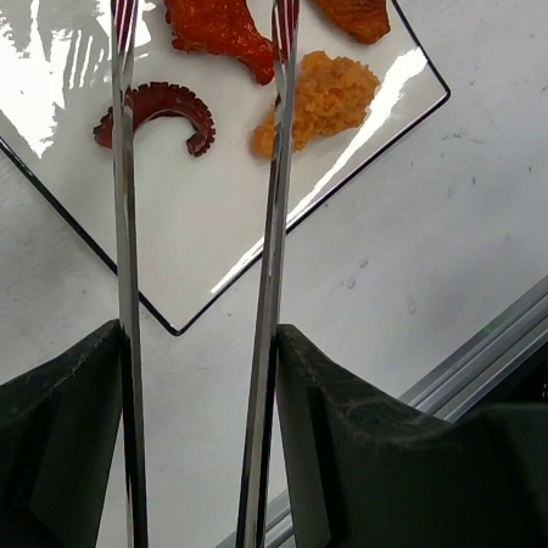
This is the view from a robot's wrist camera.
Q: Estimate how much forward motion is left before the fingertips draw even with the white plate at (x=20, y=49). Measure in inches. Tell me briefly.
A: Close to 5.6 inches.
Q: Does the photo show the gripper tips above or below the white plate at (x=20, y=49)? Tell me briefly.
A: In the photo, the gripper tips are below the white plate at (x=20, y=49).
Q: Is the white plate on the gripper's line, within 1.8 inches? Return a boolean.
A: False
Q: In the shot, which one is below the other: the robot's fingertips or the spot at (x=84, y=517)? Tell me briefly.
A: In the shot, the spot at (x=84, y=517) is below the robot's fingertips.
